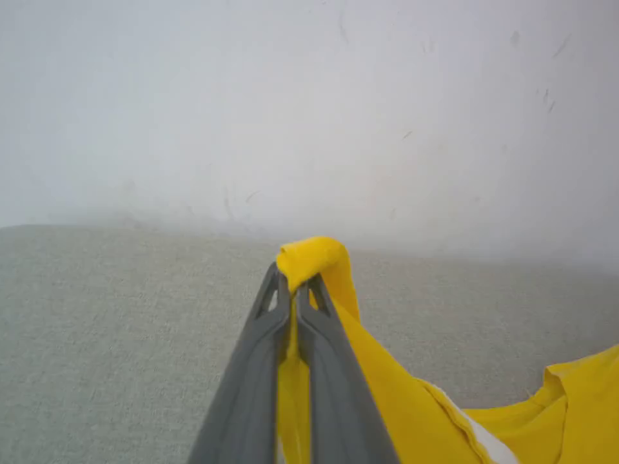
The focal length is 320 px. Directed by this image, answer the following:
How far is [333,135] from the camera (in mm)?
423

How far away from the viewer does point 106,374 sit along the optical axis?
0.22 meters

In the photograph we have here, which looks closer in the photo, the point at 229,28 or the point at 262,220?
the point at 229,28

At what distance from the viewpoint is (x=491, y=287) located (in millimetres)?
395

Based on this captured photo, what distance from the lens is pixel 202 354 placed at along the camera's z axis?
24.9cm

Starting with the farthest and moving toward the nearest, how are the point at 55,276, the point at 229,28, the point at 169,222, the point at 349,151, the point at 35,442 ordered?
the point at 169,222 > the point at 349,151 > the point at 229,28 > the point at 55,276 > the point at 35,442

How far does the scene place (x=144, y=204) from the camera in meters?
0.49

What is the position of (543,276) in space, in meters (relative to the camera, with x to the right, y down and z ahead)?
(0.327, 0.062, 0.446)

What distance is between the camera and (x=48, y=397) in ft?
0.67

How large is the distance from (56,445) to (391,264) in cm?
34.2

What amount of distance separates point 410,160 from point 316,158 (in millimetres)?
132

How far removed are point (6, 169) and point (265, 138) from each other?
384 mm

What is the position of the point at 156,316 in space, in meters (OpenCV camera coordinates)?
(-0.131, 0.073, 0.269)

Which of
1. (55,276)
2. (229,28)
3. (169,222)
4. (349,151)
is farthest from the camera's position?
(169,222)

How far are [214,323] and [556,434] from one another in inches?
10.74

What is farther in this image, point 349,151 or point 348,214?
point 348,214

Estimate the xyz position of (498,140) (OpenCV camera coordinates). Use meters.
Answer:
(0.259, -0.125, 0.434)

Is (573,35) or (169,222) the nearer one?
(573,35)

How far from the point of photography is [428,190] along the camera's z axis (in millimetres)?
485

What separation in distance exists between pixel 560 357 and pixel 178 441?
352 millimetres

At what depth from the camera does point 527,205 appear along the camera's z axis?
20.09 inches

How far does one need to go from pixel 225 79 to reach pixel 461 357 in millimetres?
389

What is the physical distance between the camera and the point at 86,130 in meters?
0.40
